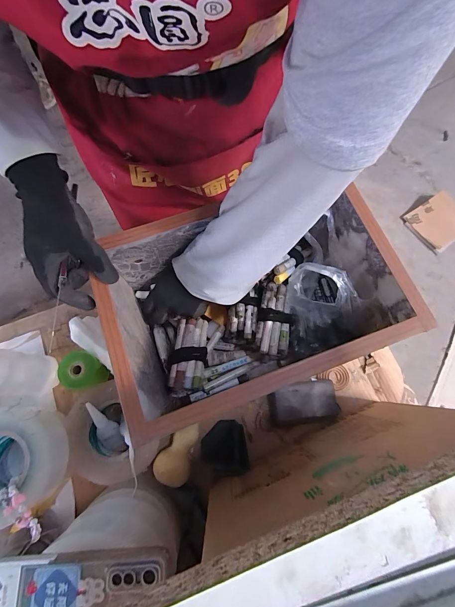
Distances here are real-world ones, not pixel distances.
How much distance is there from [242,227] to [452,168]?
166.8 centimetres

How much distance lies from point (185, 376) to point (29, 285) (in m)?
1.099

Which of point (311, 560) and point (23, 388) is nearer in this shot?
point (311, 560)

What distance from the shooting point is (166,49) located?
0.205 meters

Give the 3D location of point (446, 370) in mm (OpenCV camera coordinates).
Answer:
(846, 258, 1074)

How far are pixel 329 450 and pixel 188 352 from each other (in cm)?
22.6

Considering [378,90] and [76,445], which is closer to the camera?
[378,90]

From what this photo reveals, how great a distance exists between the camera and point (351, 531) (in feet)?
0.377

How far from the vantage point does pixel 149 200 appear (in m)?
0.494

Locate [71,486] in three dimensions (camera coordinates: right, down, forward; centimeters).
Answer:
(-24.4, 28.7, 43.7)

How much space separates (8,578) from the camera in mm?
253

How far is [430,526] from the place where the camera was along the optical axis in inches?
4.60

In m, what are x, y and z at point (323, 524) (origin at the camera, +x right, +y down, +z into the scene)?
(0.042, 0.096, 0.121)

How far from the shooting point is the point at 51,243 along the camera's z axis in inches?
11.24

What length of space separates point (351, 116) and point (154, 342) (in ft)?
1.305

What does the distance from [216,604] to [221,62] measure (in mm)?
392

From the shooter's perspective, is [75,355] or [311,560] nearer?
[311,560]

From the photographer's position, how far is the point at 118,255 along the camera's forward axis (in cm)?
34.9

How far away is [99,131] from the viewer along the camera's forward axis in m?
0.374

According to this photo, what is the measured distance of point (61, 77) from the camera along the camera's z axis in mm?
339

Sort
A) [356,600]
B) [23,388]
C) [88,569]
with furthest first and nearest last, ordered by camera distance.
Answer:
[23,388], [88,569], [356,600]

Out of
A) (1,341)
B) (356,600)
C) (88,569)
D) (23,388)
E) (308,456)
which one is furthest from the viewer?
(1,341)

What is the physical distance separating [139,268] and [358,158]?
30.0cm
